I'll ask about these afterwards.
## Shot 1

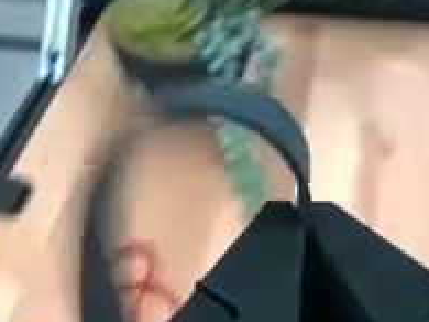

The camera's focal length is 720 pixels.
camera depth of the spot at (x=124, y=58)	45.5 centimetres
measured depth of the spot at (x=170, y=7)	44.9 centimetres
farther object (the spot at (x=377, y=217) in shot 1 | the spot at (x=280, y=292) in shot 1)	the spot at (x=377, y=217) in shot 1
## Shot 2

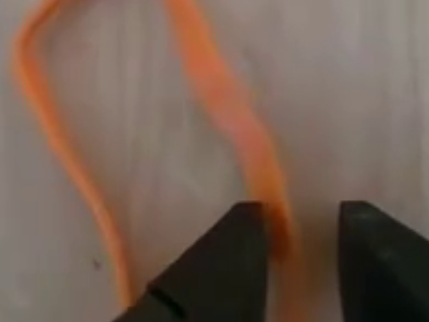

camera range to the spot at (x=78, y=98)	10.0 centimetres
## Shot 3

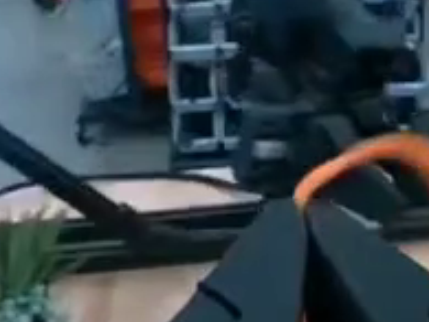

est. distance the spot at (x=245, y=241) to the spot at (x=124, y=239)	61.4 centimetres
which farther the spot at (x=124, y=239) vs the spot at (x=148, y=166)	the spot at (x=148, y=166)
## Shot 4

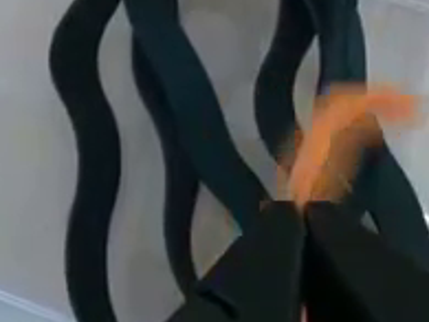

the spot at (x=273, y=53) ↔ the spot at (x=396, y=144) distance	4.5 centimetres
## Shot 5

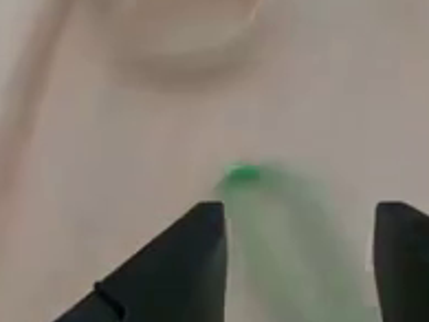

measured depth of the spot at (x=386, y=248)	9.9 centimetres
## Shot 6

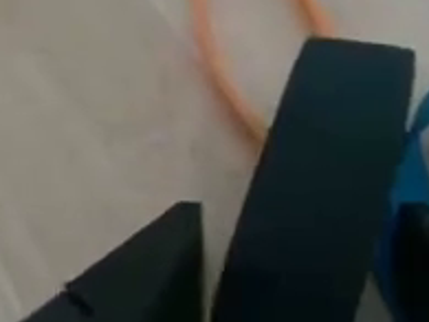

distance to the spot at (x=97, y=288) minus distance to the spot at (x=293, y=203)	-2.3 centimetres
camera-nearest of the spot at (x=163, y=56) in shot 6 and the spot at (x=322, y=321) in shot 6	the spot at (x=322, y=321) in shot 6
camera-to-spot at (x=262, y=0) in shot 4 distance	20.5 centimetres
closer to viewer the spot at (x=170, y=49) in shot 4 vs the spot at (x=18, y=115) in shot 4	the spot at (x=170, y=49) in shot 4
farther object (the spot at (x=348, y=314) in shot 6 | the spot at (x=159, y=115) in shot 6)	the spot at (x=159, y=115) in shot 6
